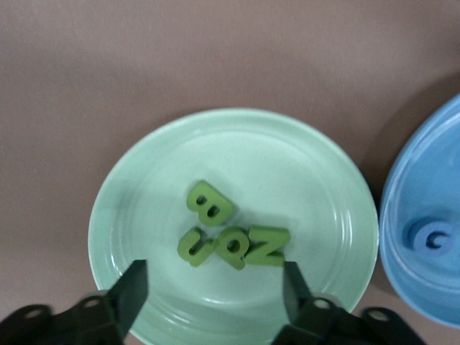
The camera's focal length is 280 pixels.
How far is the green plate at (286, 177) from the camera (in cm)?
18.6
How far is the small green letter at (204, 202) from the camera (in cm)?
19.3
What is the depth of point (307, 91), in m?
0.188
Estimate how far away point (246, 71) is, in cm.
18.3
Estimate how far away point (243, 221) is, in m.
0.208
